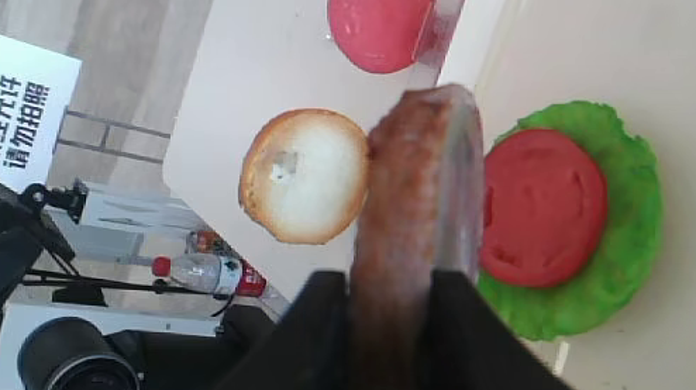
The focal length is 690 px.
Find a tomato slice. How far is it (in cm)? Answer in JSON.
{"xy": [545, 189], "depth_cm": 34.1}
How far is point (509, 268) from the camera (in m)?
0.346
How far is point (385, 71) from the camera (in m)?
0.457
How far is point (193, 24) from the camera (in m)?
3.683
